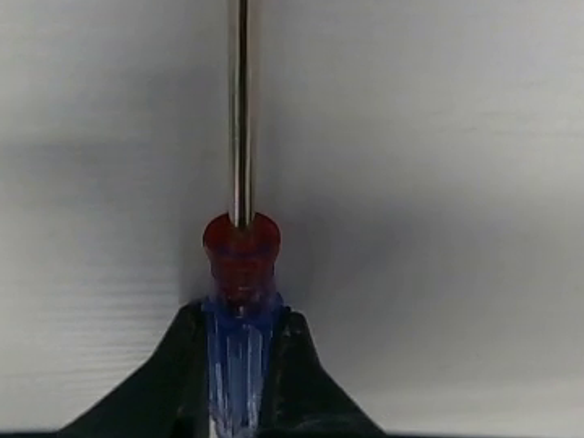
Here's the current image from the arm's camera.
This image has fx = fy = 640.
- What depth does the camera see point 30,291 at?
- In camera coordinates, point 30,291 has a depth of 5 inches.
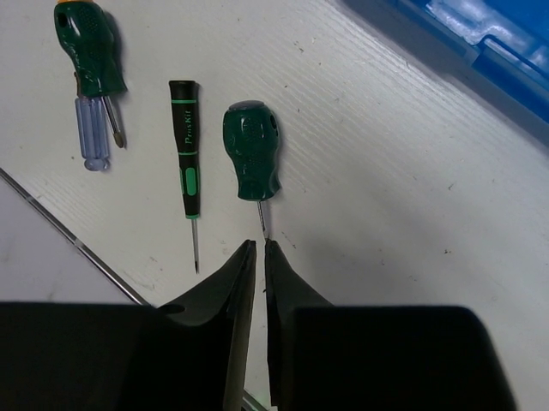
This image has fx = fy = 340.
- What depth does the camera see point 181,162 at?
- In camera coordinates, point 181,162 has a depth of 9 inches.
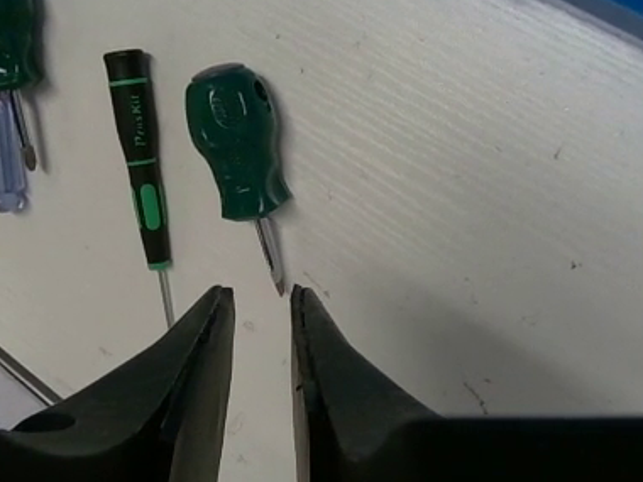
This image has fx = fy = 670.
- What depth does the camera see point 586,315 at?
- In camera coordinates, point 586,315 has a depth of 10 inches.
